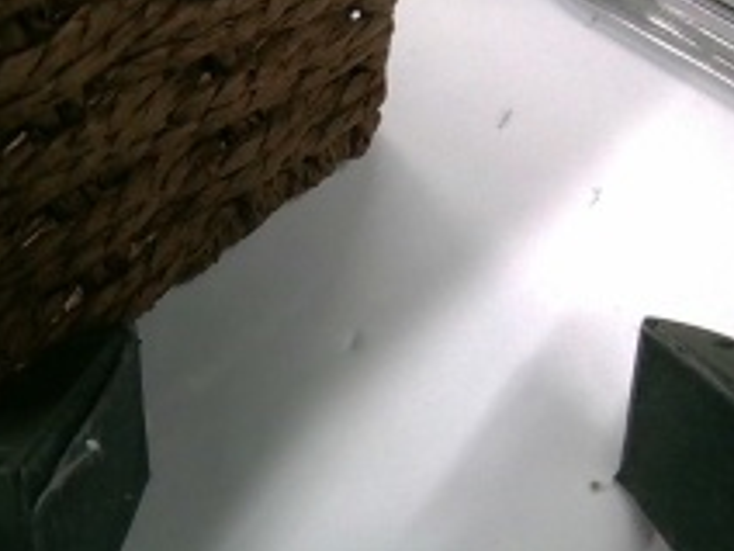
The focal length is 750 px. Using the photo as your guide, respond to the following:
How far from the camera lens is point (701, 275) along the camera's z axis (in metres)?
0.12

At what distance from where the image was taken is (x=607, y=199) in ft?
0.43

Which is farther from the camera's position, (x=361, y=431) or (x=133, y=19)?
(x=361, y=431)

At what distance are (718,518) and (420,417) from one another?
4.2 cm

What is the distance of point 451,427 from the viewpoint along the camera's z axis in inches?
4.19

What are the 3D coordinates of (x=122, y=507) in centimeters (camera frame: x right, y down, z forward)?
(-2.8, 2.7, 8.3)

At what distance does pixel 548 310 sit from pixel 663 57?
0.06 metres

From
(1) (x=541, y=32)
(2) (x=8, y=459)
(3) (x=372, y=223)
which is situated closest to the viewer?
(2) (x=8, y=459)

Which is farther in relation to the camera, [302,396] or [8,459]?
[302,396]

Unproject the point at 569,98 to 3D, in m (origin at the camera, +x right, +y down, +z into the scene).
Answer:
(0.037, -0.032, 0.143)

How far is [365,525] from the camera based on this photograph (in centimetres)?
9.8

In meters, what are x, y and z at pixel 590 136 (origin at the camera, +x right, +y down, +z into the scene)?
(0.039, -0.024, 0.138)

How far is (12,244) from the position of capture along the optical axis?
0.276 ft

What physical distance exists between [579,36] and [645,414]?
0.09 meters

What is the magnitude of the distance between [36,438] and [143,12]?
46 millimetres

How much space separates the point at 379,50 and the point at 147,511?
0.248ft

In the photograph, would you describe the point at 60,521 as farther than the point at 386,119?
No

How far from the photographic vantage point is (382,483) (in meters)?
0.10

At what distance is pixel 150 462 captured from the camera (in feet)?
0.33

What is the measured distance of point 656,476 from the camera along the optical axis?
3.41 inches

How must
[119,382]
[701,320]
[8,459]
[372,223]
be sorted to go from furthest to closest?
[372,223] > [701,320] > [119,382] > [8,459]

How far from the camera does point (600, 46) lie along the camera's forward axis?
0.15m

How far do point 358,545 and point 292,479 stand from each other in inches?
0.49
